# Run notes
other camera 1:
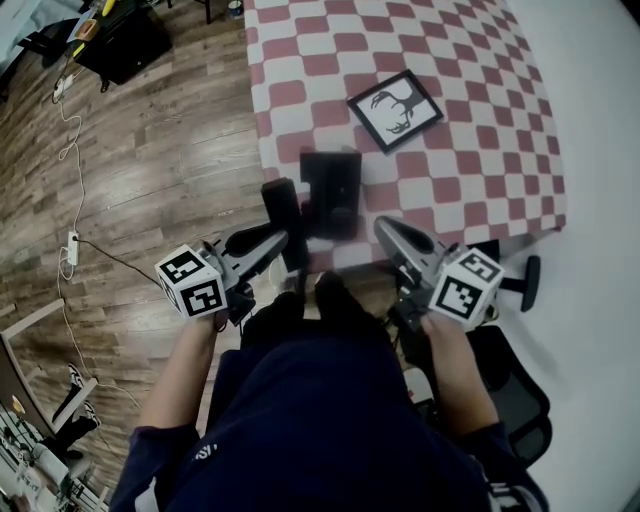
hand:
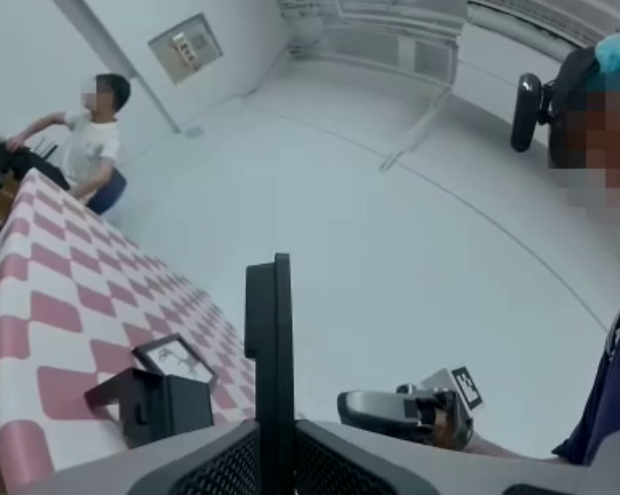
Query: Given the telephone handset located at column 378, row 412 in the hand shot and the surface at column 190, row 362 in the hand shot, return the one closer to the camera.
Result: The telephone handset located at column 378, row 412 in the hand shot
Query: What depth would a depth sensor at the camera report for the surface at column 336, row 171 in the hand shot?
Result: 154.9 cm
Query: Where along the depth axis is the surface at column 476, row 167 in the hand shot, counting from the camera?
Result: 144.3 cm
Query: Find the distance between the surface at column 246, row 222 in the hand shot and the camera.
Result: 144.4 cm
